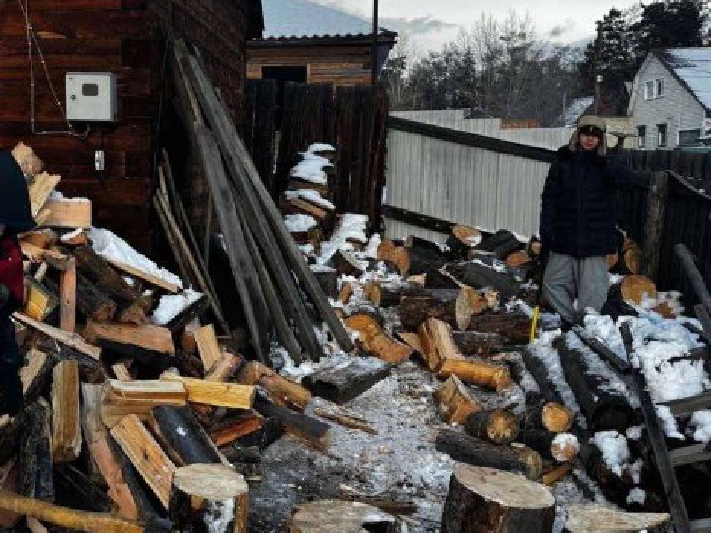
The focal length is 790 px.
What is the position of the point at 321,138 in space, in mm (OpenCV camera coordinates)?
(-540, -1966, 12118)

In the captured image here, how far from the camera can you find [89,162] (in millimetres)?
7077

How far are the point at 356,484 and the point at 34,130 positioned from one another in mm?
4340

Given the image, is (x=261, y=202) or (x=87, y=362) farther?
(x=261, y=202)

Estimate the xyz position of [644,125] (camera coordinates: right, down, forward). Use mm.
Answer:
(14264, -7014, 41197)

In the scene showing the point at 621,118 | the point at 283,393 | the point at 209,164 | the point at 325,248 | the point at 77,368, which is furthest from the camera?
the point at 621,118

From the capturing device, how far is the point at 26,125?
701 cm

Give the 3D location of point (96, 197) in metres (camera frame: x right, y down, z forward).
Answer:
(-2.40, -0.64, 7.11)

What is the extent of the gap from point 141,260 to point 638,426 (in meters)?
3.94

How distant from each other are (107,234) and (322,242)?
4.90m

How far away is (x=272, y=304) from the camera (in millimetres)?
7461

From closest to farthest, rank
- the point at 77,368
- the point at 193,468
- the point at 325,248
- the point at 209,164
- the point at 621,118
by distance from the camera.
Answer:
the point at 193,468 → the point at 77,368 → the point at 209,164 → the point at 325,248 → the point at 621,118

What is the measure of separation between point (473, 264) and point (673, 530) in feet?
16.6

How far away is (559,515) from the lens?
5146 millimetres

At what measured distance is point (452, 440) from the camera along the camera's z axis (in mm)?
5847

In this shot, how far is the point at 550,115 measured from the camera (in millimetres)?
60632

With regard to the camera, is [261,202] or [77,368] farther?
[261,202]

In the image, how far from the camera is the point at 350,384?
667 cm

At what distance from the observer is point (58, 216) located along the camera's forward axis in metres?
6.25

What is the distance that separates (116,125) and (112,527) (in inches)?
193

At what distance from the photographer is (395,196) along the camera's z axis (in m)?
12.4

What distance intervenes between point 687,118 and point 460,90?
25.4 meters

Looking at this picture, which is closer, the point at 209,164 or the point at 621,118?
the point at 209,164
